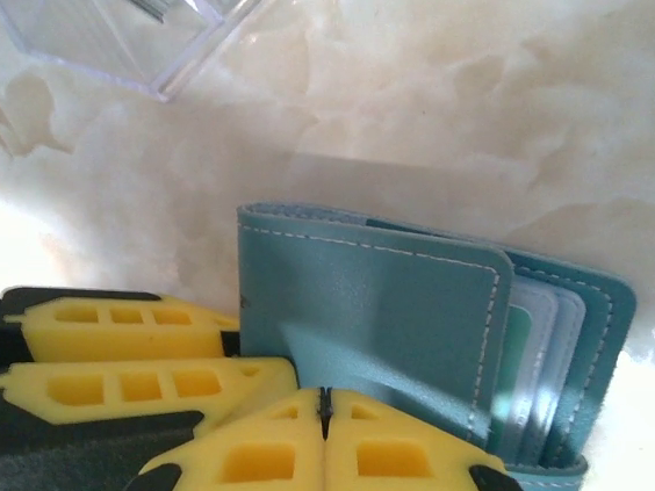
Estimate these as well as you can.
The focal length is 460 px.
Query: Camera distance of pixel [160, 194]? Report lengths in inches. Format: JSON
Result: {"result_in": 5.6}
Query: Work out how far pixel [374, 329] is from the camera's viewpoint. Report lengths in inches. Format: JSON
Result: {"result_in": 3.9}
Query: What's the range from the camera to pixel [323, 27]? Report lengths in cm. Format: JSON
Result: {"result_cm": 10.2}
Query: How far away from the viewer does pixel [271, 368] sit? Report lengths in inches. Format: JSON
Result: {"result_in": 4.4}
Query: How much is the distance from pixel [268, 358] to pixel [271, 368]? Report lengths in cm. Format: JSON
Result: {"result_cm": 0.6}
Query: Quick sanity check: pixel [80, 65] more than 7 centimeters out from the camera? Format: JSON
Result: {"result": true}
